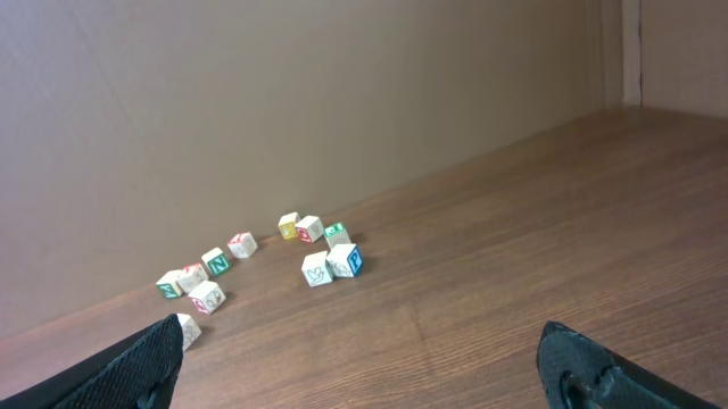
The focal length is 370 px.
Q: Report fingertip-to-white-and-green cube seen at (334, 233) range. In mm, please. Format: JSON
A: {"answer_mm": 408}
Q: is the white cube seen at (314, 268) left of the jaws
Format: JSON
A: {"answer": true}
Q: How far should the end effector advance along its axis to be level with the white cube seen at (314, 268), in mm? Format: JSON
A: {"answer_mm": 300}
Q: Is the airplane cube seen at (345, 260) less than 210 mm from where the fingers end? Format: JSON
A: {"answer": false}
